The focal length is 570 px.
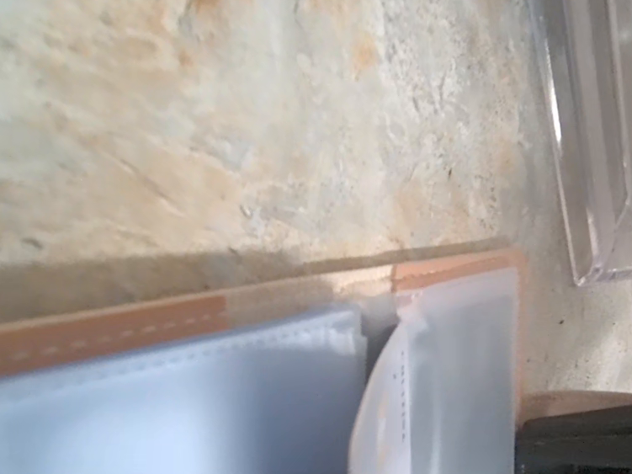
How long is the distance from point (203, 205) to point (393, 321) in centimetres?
4.3

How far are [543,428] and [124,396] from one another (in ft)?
0.38

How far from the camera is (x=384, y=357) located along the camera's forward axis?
99 millimetres

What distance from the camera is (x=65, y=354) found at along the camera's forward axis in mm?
66

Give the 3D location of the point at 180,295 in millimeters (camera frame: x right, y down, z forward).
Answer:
(-18, 8, 78)

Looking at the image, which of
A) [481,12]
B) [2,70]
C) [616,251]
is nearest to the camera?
[2,70]

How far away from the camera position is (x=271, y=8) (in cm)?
9.2

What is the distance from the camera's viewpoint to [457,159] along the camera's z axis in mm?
129

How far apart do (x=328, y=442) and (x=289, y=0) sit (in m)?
0.07

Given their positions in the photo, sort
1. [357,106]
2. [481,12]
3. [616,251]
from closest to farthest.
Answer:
[357,106] < [481,12] < [616,251]

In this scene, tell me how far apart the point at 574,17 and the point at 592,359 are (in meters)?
0.11

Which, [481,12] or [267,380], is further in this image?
[481,12]

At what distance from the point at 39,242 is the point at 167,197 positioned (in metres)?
0.02

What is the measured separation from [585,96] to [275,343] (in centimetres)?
14.8

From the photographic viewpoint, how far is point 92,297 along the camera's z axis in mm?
71

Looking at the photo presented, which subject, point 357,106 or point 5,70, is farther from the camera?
point 357,106

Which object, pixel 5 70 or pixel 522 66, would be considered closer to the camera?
pixel 5 70

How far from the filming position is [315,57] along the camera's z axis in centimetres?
9.8

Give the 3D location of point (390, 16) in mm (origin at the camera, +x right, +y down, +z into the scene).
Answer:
(15, -38, 112)

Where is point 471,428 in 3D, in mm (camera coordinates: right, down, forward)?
(37, 43, 126)

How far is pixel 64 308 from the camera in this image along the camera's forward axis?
6.8 cm

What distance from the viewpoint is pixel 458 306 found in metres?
0.12

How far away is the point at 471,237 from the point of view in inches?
5.27
